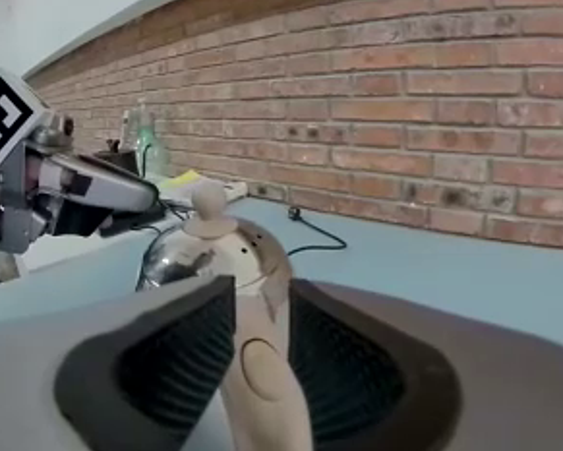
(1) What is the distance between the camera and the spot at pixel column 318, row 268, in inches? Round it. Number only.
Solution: 20
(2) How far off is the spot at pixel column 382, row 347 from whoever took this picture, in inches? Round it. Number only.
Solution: 3
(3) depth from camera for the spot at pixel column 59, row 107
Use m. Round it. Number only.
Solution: 1.66
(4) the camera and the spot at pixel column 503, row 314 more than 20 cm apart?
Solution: yes
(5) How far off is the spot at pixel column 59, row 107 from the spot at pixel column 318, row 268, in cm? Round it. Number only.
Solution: 220
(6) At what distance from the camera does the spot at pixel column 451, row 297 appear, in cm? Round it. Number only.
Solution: 42
